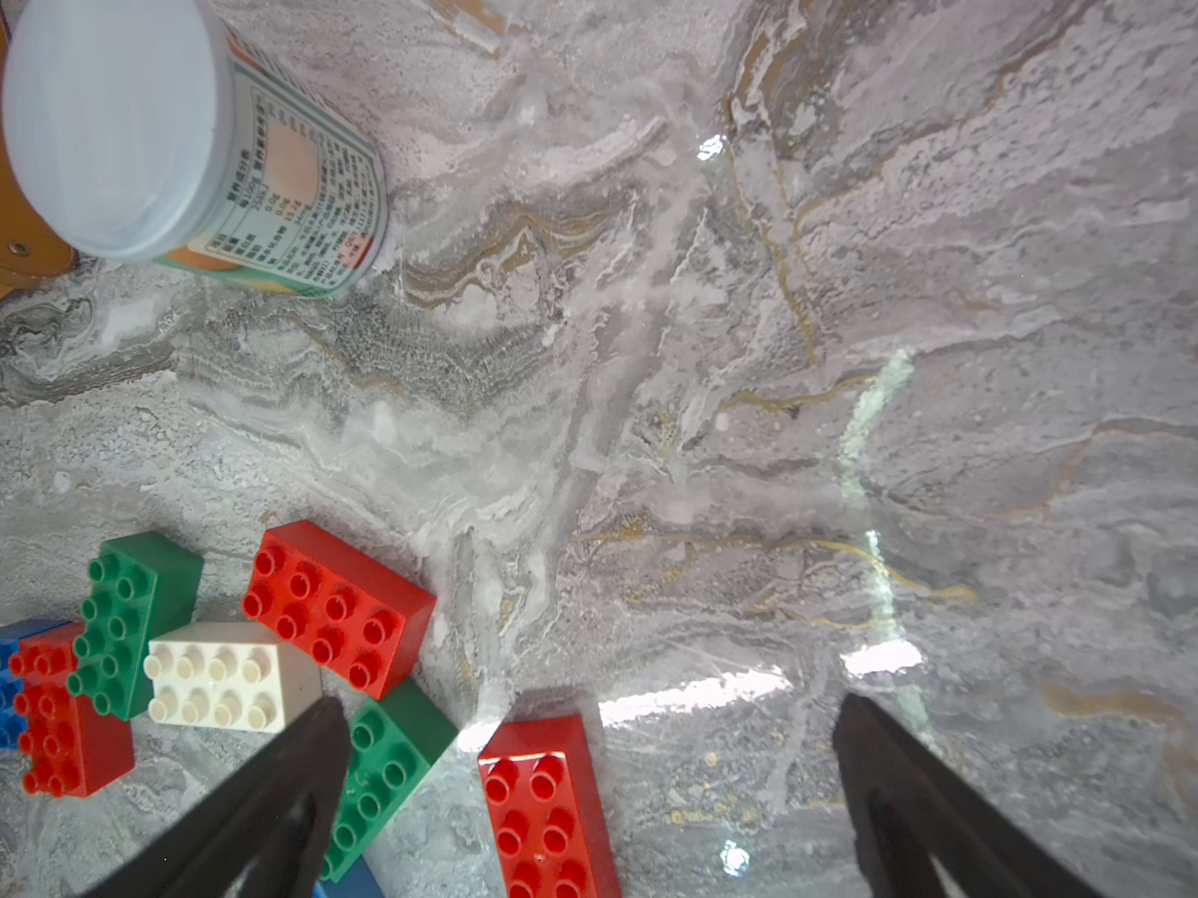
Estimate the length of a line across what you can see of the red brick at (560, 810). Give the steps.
Physical size: about 3.6 cm
Edges: (490, 826), (600, 802)
Size in the image = sqrt((600 - 490)^2 + (826 - 802)^2) = 113 px
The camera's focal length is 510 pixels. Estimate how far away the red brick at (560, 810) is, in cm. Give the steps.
Distance = focal length * physical size / size in the image = 510 * 3.6 / 113 = 16.2 cm
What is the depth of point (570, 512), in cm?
17.3
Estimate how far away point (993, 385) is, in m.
0.140
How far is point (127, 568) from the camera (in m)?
0.203
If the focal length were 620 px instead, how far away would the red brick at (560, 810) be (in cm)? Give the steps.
Distance = focal length * physical size / size in the image = 620 * 3.6 / 113 = 19.8 cm
